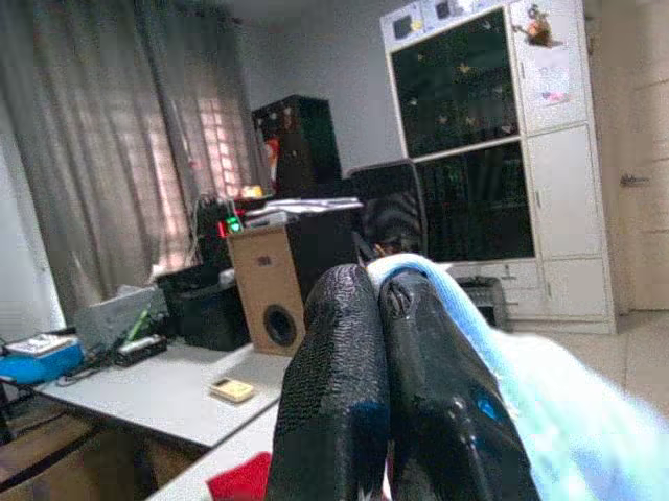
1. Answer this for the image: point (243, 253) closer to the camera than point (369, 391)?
no
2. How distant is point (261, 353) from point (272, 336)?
about 2.4 inches
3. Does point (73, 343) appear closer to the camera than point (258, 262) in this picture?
no
